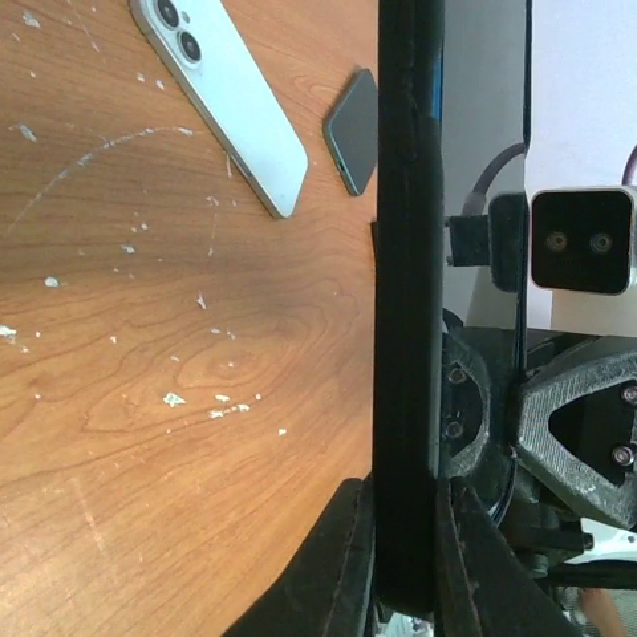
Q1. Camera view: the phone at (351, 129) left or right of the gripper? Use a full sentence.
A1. Aligning the TCP with the phone at (351, 129) requires a shift to the left.

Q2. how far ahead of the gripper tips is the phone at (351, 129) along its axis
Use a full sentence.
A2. For the fingertips to be even with the phone at (351, 129), the arm must advance 42.4 cm.

